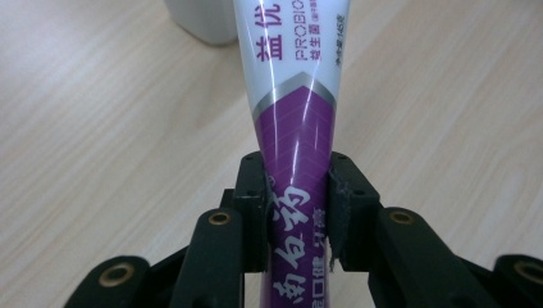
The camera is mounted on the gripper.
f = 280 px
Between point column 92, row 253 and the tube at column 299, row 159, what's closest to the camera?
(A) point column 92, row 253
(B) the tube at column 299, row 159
(B) the tube at column 299, row 159
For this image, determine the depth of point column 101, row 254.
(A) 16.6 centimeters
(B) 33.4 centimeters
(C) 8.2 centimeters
(A) 16.6 centimeters
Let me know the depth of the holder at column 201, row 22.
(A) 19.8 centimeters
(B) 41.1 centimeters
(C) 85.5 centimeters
(A) 19.8 centimeters
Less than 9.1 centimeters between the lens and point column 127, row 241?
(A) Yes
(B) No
(B) No
